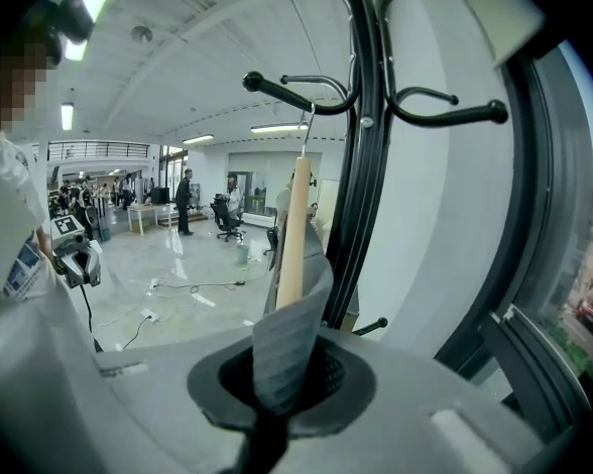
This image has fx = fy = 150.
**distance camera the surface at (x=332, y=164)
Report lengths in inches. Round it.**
157

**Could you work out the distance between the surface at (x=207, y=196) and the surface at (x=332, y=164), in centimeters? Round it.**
413

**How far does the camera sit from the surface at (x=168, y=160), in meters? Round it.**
4.05

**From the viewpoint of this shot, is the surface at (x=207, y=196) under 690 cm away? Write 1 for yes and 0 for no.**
1

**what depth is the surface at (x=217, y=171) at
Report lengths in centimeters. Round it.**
444

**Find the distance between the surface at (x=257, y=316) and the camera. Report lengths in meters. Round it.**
1.48

